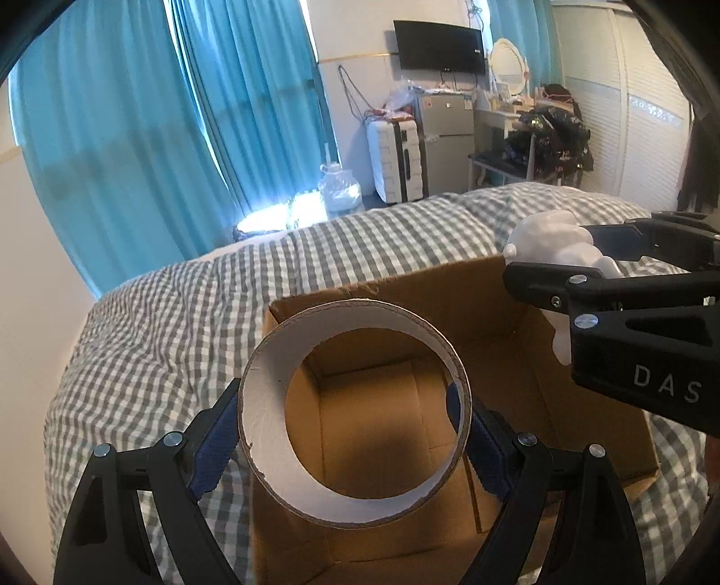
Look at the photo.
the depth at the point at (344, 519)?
6.9 cm
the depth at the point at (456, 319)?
21.2 cm
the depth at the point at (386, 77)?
146.1 cm
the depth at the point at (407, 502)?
7.3 cm
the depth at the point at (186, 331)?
32.8 cm
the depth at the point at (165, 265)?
102.9 cm
